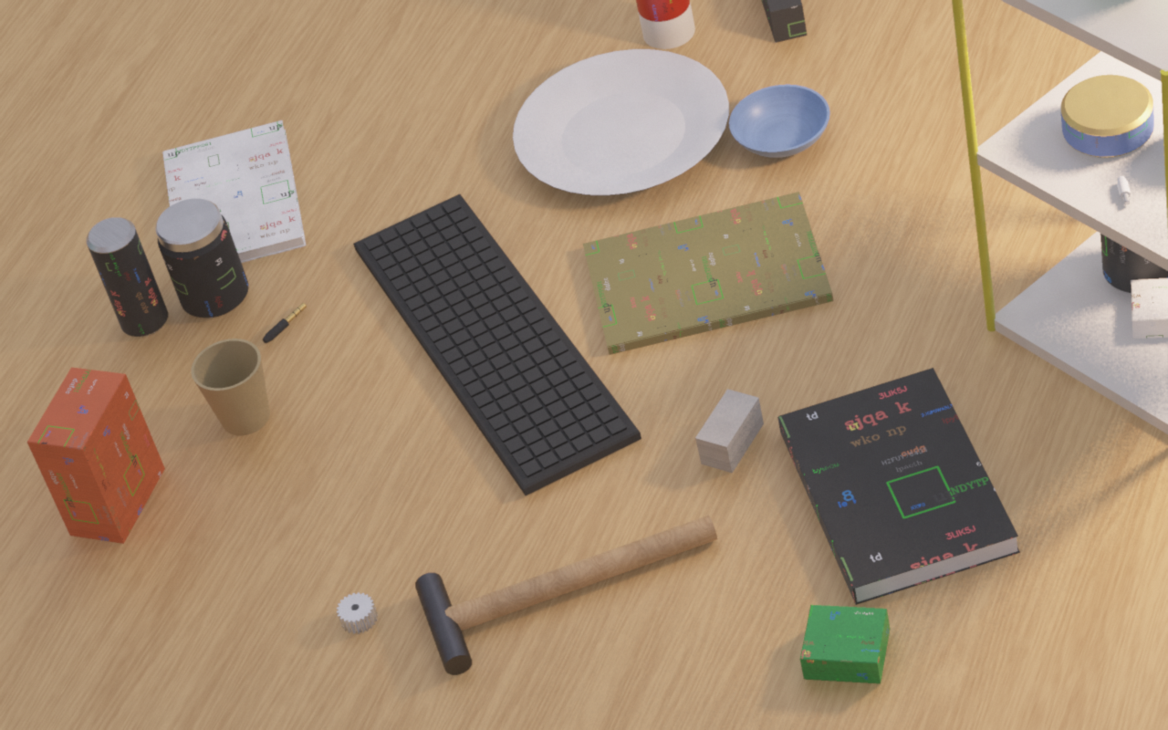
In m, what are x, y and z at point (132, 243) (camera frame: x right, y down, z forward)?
(-0.470, -0.127, 2.995)

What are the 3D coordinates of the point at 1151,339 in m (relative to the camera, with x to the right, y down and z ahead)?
(0.552, -0.024, 2.797)

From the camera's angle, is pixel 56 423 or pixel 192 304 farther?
pixel 192 304

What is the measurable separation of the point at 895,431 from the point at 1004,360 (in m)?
0.152

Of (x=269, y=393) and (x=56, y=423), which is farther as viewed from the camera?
(x=269, y=393)

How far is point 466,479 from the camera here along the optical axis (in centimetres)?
284.8

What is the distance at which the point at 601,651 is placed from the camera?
8.743ft

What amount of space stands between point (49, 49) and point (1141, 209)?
4.776 ft

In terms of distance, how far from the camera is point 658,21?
323.4cm

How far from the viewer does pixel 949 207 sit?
2999 millimetres

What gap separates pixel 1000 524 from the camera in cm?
265.6

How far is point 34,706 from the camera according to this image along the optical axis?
2.740 meters

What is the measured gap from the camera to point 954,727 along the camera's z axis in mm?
2535

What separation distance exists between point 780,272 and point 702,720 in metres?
0.564

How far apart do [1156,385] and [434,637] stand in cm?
73.1

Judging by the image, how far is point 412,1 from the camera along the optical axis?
3.407 meters

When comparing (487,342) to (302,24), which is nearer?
(487,342)
